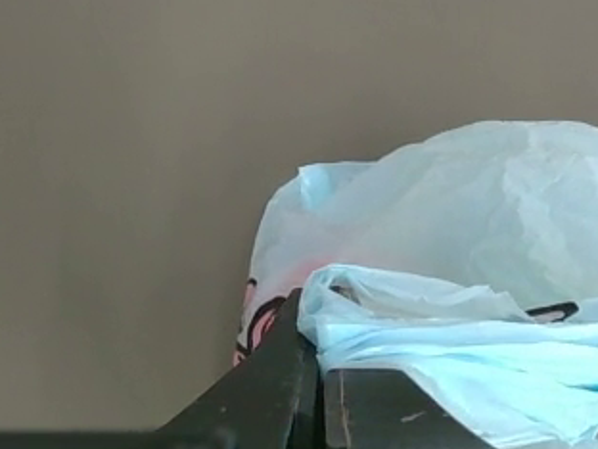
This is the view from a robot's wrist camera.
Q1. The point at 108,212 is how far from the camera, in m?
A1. 0.330 m

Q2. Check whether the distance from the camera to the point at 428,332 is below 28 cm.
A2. yep

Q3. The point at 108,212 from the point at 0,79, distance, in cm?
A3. 7.4 cm

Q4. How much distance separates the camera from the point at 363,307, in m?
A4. 0.138 m

